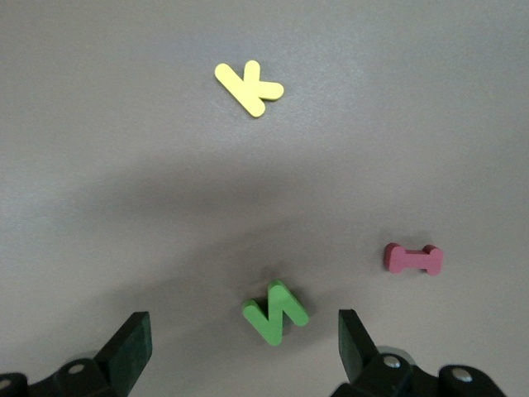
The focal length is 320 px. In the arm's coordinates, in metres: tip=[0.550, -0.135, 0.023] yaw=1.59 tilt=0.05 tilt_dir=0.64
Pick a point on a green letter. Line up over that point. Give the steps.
Green letter: at (276, 312)
Spot straight below the gripper: (246, 291)
Gap right in the picture ≈ 0.018 m
Gap up in the picture ≈ -0.010 m
Picture right, in the arm's axes = (cos(yaw), sin(yaw)) = (cos(1.59), sin(1.59)) = (-0.019, 1.000)
Picture up, in the arm's axes = (-sin(yaw), cos(yaw)) = (-1.000, -0.019)
Move = gap right · picture right + gap up · picture up = 0.018 · (-0.019, 1.000) + (-0.010) · (-1.000, -0.019) = (0.010, 0.018) m
Goal = tip + move = (0.550, -0.135) + (0.010, 0.018) = (0.560, -0.117) m
Length of the move = √(0.010² + 0.018²) = 0.021 m
Already lined up (within 0.02 m)? 0.021 ≥ 0.02, so no
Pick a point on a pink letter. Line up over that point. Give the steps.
Pink letter: at (412, 260)
Spot straight below the gripper: (246, 291)
Gap right in the picture ≈ 0.097 m
Gap up in the picture ≈ 0.019 m
Picture right, in the arm's axes = (cos(yaw), sin(yaw)) = (cos(1.59), sin(1.59)) = (-0.019, 1.000)
Picture up, in the arm's axes = (-sin(yaw), cos(yaw)) = (-1.000, -0.019)
Move = gap right · picture right + gap up · picture up = 0.097 · (-0.019, 1.000) + 0.019 · (-1.000, -0.019) = (-0.021, 0.097) m
Goal = tip + move = (0.550, -0.135) + (-0.021, 0.097) = (0.529, -0.038) m
Length of the move = √((-0.021)² + 0.097²) = 0.099 m
Already lined up (within 0.02 m)? 0.099 ≥ 0.02, so no
